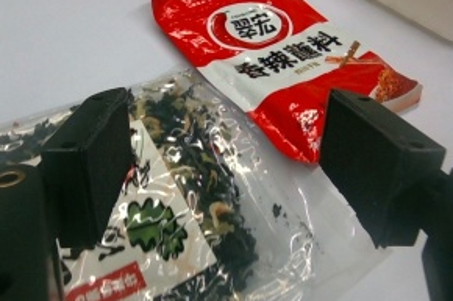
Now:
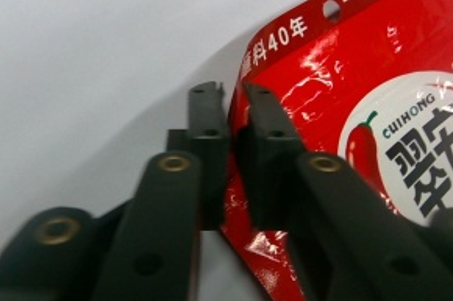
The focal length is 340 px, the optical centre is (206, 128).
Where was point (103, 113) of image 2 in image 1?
[133, 14]
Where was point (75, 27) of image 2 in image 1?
out of view
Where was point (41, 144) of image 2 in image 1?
[112, 20]
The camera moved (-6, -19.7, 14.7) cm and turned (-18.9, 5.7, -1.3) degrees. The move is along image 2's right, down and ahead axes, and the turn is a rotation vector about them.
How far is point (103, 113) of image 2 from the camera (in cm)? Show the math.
Same point in image 1: (133, 14)
Lens distortion: small
Corrected for the turn = (133, 14) rotated by (18.9, -5.7, 1.3) degrees = (83, -141)
Parallax in y = -141 - 113 = -254 px
Pixels from centre = -141 - 128 = -269 px
Depth = (focal length × move down - pixels from centre × move ahead) / parallax = (340 × (-19.7) - (-269) × 14.7) / (-254) = (-6698 - (-3954.3)) / (-254) = -2743.7 / (-254) = 10.8 cm
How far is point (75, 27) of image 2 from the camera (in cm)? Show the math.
Same point in image 1: out of view, so can't triangulate
Depth by eye ≈ 11.5 cm
